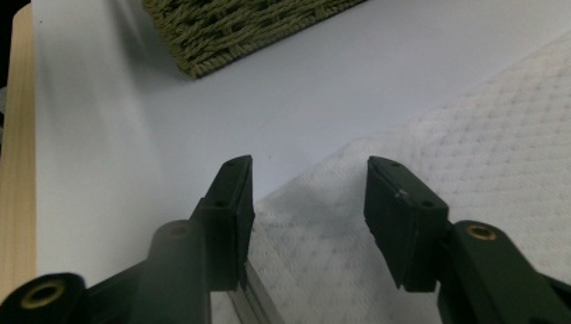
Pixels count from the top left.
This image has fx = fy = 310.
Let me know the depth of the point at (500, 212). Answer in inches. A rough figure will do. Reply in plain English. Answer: From the lens, the point at (500, 212) is about 5 in away.
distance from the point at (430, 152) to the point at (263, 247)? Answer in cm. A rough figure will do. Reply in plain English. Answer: The Euclidean distance from the point at (430, 152) to the point at (263, 247) measures 8 cm.
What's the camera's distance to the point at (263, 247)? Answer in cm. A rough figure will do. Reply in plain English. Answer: The point at (263, 247) appears at a camera distance of 12 cm.
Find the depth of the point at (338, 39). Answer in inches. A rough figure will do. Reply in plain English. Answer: The range from the camera to the point at (338, 39) is 7 in.
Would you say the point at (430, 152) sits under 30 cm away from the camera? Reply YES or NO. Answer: YES
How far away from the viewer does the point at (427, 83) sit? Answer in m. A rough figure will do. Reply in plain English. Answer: The point at (427, 83) sits 0.15 m from the camera.
